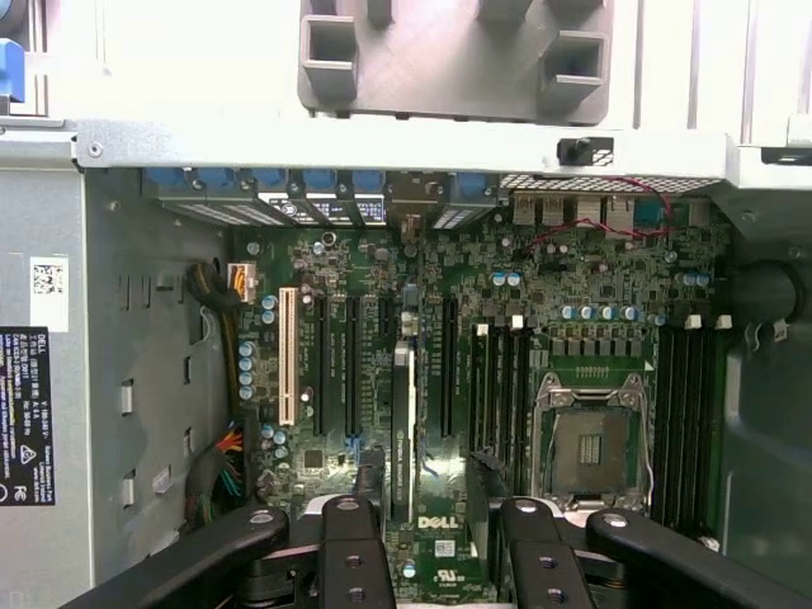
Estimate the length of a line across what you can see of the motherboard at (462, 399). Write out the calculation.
Real span ≈ 26.5 cm
Edge pixels: (255, 419), (658, 382)
Span in pixels = sqrt((658 - 255)^2 + (419 - 382)^2) = 405 px
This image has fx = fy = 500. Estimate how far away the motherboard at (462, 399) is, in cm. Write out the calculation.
Depth = focal length * real span / span in pixels = 500 * 26.5 / 405 = 32.7 cm
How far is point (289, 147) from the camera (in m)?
0.167
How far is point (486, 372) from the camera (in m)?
0.323
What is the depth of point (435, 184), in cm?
20.7
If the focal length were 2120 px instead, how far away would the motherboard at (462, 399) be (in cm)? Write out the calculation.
Depth = focal length * real span / span in pixels = 2120 * 26.5 / 405 = 138.7 cm
